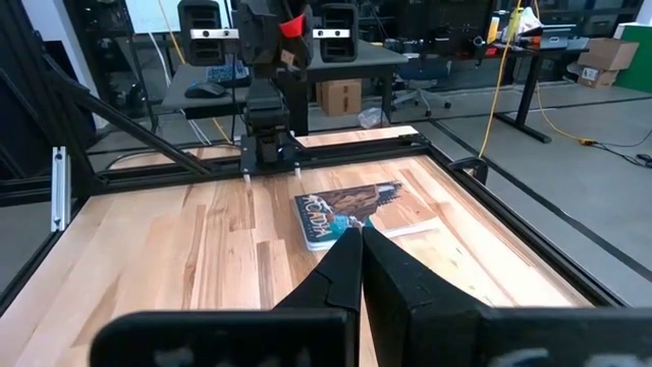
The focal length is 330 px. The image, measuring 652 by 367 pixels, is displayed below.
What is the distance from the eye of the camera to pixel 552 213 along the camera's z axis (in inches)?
76.09

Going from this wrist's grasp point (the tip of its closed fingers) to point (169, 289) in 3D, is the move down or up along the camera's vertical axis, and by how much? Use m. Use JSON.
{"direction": "down", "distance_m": 0.123}

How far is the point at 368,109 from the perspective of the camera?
3.324 metres

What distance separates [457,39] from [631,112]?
2.538 metres

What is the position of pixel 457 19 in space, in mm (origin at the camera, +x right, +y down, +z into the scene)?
(795, -1036, 2090)

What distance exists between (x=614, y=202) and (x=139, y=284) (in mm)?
2545

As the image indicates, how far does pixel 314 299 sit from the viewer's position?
6.1 cm

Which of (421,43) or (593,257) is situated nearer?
(593,257)

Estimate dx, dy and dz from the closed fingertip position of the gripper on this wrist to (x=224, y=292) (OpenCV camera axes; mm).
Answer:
(-153, 125, 326)

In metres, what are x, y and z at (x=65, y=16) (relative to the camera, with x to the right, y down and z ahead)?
(-2.256, -1.403, 2.771)

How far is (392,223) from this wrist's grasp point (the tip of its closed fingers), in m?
0.446

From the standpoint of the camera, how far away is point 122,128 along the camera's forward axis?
0.597 metres

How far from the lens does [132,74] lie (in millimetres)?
3206

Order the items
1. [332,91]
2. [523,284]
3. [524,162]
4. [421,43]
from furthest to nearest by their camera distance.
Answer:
[332,91] → [524,162] → [421,43] → [523,284]

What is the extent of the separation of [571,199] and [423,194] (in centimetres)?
194.5

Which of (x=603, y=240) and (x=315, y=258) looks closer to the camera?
(x=315, y=258)

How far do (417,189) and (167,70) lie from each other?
290.3cm

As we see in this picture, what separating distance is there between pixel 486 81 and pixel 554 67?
127.6 cm

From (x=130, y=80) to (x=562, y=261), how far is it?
12.368ft

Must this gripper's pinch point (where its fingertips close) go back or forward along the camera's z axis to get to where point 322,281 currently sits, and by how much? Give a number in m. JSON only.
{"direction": "back", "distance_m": 0.041}

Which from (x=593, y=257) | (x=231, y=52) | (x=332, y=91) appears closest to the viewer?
(x=231, y=52)

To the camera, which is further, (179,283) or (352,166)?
(352,166)

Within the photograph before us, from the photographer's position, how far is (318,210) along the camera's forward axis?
576 mm

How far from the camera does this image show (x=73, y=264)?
480 mm

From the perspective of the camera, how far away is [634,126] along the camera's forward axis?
3030 mm

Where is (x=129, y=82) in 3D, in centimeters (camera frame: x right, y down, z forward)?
(-199.6, -99.4, 323.2)

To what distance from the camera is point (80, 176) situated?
0.615 m
